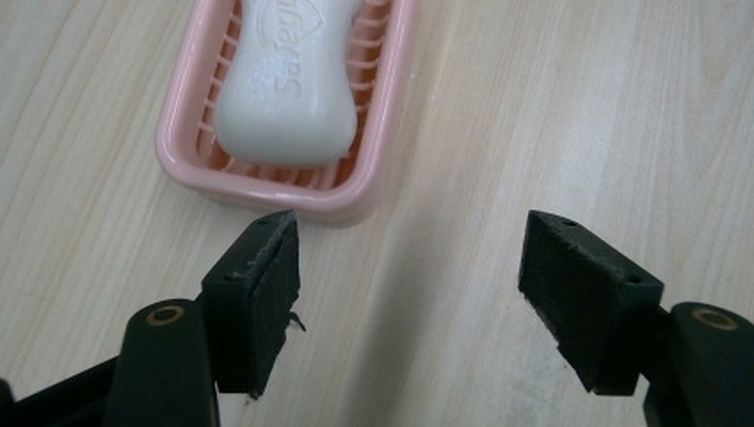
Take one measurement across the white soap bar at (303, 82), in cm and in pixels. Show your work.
Actual size ≈ 4.2 cm
Edge pixels: (225, 78), (349, 85)
Apparent size = √((349 − 225)² + (85 − 78)²) = 124 px
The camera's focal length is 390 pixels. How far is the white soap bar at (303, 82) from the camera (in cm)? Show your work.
Distance from the camera = focal length × actual size ÷ apparent size = 390 × 4.2 ÷ 124 = 13.2 cm
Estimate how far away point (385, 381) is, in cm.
15.5
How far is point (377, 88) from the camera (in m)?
0.141
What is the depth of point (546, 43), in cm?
17.4
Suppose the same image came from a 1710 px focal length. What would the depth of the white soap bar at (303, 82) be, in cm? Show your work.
Distance from the camera = focal length × actual size ÷ apparent size = 1710 × 4.2 ÷ 124 = 57.9 cm
